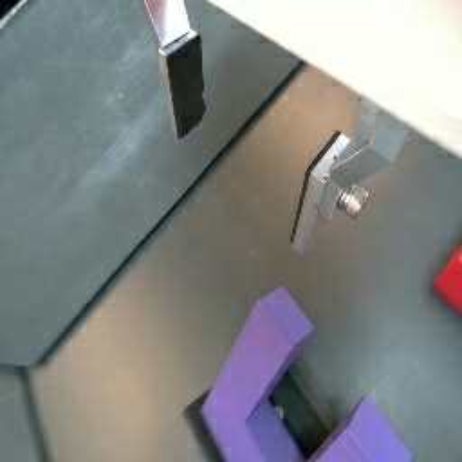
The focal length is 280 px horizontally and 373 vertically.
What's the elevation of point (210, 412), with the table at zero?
It's 3.6 centimeters up.
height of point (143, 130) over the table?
Its height is 5.4 centimeters.
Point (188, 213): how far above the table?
It's 0.0 centimeters up.
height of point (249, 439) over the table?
Its height is 5.2 centimeters.
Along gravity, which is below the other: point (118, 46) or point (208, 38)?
It's point (208, 38).
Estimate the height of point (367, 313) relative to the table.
It's 0.0 centimeters up.
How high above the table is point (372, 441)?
It's 8.7 centimeters up.
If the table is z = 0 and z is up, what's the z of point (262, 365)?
Its height is 7.9 centimeters.
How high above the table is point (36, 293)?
Its height is 3.7 centimeters.
